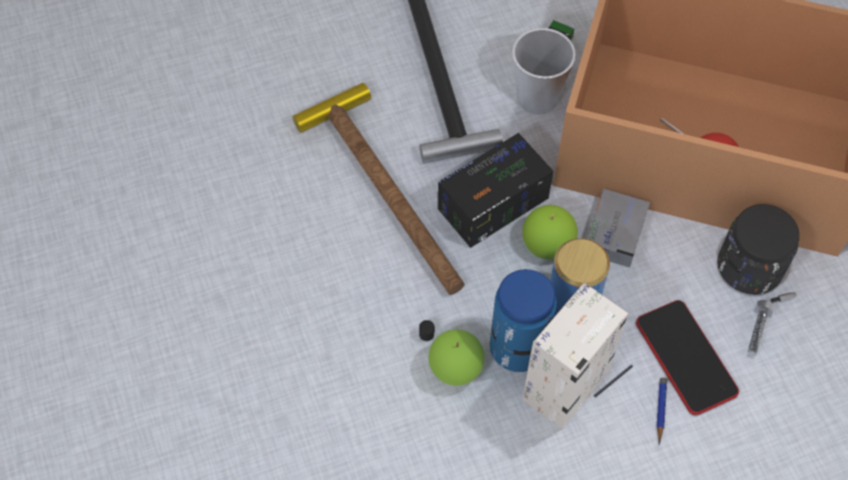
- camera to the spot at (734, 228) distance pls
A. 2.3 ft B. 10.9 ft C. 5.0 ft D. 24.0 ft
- C
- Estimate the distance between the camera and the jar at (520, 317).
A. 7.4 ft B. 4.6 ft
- B
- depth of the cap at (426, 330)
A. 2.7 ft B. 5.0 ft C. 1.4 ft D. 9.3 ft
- B
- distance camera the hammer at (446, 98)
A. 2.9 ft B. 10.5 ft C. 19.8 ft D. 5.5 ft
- D
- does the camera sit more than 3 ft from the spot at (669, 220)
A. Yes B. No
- A
